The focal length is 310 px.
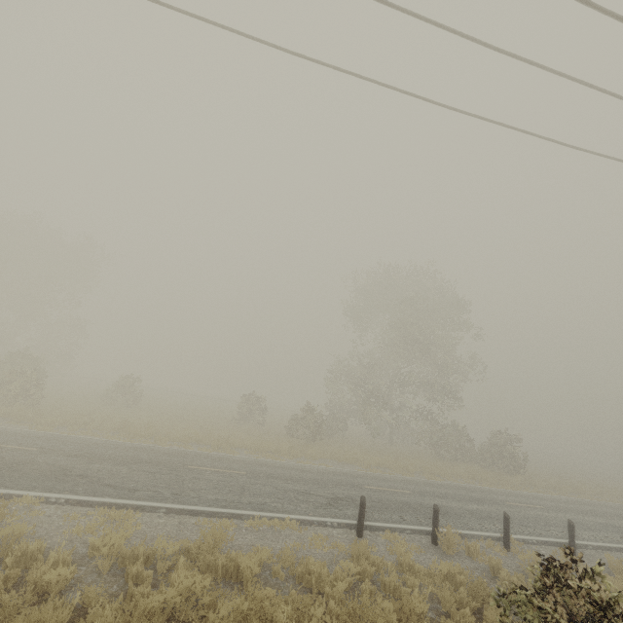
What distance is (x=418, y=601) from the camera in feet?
20.0

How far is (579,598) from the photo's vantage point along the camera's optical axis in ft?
15.2

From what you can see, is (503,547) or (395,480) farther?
(395,480)

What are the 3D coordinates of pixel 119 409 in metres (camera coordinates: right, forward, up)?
(-15.74, 25.50, -8.01)

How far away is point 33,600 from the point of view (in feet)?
15.9

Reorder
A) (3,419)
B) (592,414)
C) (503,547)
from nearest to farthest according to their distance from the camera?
(503,547), (3,419), (592,414)

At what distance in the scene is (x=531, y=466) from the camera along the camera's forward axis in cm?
3359

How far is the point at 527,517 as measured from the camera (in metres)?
13.2

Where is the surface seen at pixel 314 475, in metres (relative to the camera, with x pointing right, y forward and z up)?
(0.15, 14.07, -7.41)

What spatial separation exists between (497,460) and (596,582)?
1053 inches

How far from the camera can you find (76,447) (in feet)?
39.9

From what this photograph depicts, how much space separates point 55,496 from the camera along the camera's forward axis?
7.97 metres

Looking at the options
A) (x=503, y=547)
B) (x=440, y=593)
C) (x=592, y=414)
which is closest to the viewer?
(x=440, y=593)

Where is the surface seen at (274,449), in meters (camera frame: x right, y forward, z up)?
(-2.24, 19.11, -8.45)

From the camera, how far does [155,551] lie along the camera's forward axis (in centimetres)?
605

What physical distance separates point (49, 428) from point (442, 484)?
20.3 m

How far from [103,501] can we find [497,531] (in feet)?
41.8

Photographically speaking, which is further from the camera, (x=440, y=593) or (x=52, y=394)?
(x=52, y=394)

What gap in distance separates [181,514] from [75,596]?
3.46 m
